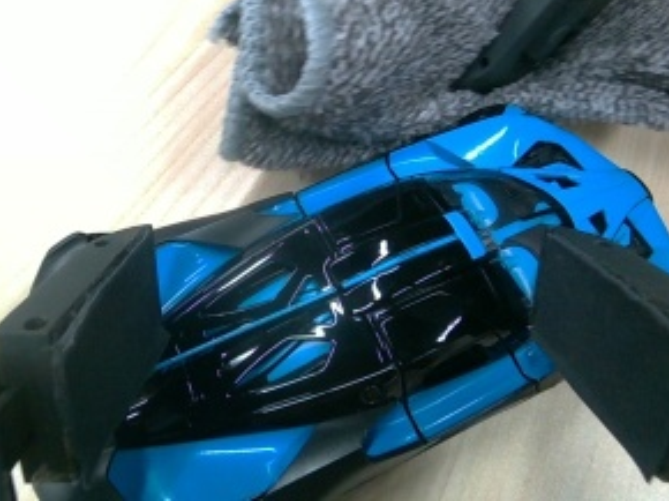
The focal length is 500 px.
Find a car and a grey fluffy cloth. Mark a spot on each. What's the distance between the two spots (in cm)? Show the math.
Car: at (347, 287), depth ≈ 10.2 cm
Grey fluffy cloth: at (361, 24), depth ≈ 11.5 cm
Offset across the image ≈ 5.9 cm
Depth offset = 11.5 − 10.2 = 1.3 cm
Total distance = √(offset across the image² + depth offset²) = √(5.9² + 1.3²) = 6.0 cm
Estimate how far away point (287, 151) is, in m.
0.136
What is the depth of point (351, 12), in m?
0.115
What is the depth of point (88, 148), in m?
0.157
